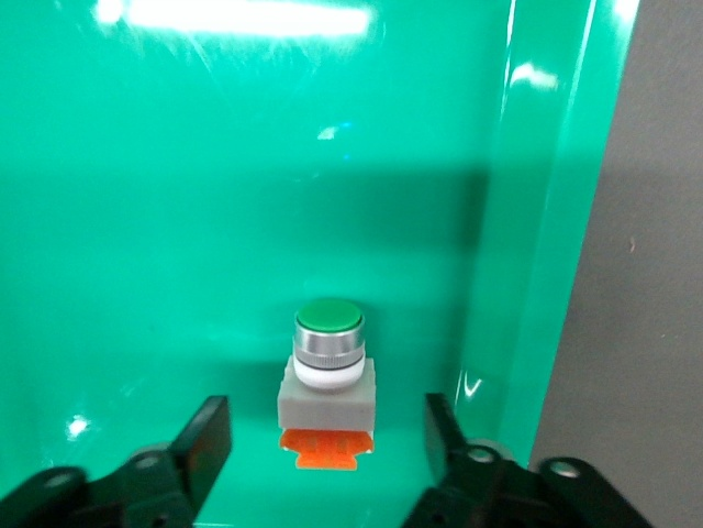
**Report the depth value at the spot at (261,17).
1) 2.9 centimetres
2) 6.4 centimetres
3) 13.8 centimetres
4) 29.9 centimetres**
3

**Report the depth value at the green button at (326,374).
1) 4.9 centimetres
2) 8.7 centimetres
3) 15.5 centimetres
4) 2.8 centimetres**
3

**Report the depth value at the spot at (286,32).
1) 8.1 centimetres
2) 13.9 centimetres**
2

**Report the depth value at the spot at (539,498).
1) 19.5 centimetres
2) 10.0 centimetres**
2

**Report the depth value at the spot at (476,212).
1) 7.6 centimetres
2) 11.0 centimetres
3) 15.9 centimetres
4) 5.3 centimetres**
3

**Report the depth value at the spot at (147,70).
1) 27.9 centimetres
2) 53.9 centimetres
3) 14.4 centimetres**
3

